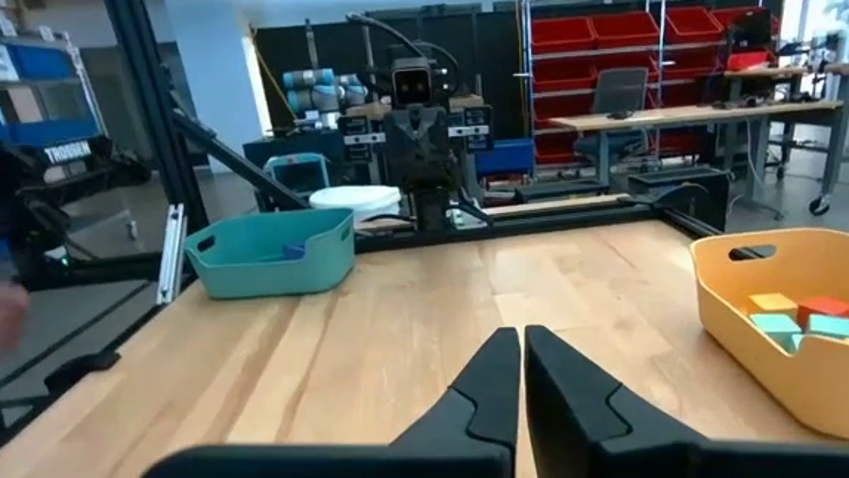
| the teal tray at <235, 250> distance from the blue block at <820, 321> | 27.1 in. |
